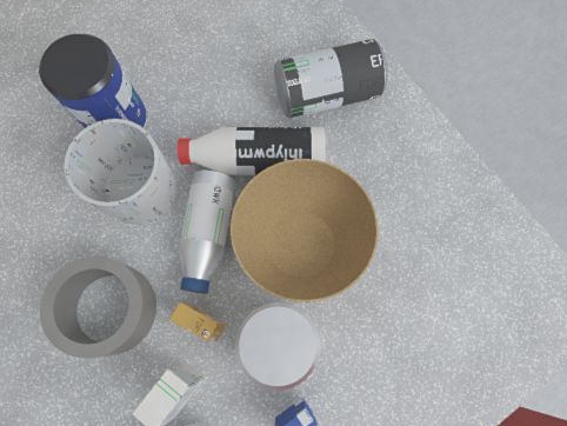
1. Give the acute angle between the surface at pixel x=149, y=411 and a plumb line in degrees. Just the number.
90
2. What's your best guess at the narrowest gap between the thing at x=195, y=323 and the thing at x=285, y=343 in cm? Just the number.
2.6
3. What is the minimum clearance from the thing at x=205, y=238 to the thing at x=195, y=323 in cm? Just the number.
1.5
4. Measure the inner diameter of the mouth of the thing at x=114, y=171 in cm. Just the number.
8.6
